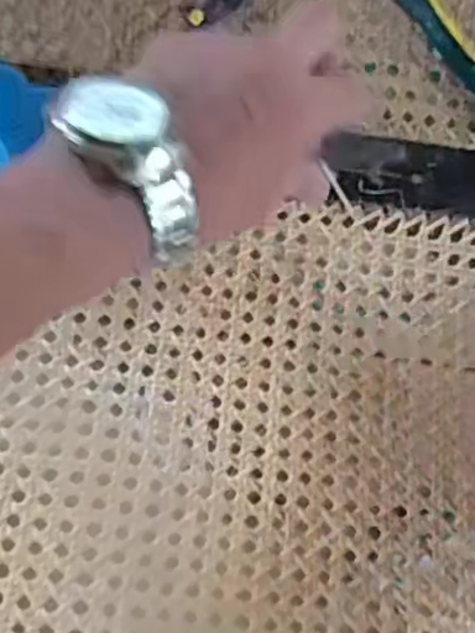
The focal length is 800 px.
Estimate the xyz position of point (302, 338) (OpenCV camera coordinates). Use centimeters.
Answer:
(3.6, 1.2, 43.4)

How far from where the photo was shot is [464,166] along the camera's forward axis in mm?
479

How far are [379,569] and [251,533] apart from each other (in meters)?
0.07

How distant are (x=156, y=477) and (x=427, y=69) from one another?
0.27m

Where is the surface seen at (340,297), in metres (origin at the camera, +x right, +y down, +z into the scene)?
(0.058, -0.010, 0.443)

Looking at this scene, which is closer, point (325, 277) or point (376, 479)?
point (376, 479)

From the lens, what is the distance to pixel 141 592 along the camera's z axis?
37.8cm

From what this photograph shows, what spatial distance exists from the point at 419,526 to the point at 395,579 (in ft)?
0.10

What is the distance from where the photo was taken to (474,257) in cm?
45.4

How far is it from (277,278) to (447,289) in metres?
0.10

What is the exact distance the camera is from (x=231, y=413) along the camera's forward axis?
1.364 feet

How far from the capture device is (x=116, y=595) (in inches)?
14.87

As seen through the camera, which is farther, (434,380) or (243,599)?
(434,380)

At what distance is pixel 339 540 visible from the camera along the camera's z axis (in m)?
0.39

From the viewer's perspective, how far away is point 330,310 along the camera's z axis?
17.34 inches

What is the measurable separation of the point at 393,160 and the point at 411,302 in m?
0.08

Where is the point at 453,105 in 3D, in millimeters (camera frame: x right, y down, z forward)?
(124, -120, 453)

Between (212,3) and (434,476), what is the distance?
0.28 m

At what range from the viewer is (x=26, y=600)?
1.235 feet

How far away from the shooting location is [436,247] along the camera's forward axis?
0.46 m
